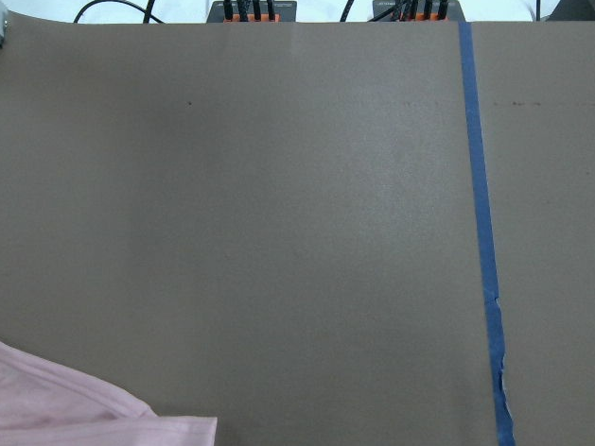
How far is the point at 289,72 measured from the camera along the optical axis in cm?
34.5

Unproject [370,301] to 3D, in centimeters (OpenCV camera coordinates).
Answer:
(4.7, 5.1, 28.5)

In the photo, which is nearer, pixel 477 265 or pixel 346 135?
pixel 477 265

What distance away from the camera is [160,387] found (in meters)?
0.27

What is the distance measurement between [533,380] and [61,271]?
311 millimetres

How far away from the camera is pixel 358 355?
0.27 metres

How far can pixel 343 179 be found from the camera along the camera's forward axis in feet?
1.03

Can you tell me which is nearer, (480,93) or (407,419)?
(407,419)

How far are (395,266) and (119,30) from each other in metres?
0.30

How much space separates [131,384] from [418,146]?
0.25 meters

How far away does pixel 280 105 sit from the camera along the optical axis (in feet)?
1.10

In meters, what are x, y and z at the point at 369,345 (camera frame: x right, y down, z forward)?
(0.045, 0.077, 0.276)

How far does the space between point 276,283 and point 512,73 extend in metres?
0.24

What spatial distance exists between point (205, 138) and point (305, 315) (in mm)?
150

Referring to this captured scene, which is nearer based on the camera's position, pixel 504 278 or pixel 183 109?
pixel 504 278

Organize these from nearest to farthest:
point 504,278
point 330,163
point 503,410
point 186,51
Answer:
point 503,410 < point 504,278 < point 330,163 < point 186,51

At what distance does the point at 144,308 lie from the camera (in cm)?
28.8

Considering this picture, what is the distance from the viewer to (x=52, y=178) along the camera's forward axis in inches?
12.66

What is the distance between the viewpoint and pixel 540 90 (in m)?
0.33

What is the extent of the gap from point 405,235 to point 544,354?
111mm

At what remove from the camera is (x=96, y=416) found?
26.7cm

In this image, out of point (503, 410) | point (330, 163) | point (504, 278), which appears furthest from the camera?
point (330, 163)

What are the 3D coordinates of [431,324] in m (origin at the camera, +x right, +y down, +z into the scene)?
(0.085, 0.065, 0.278)
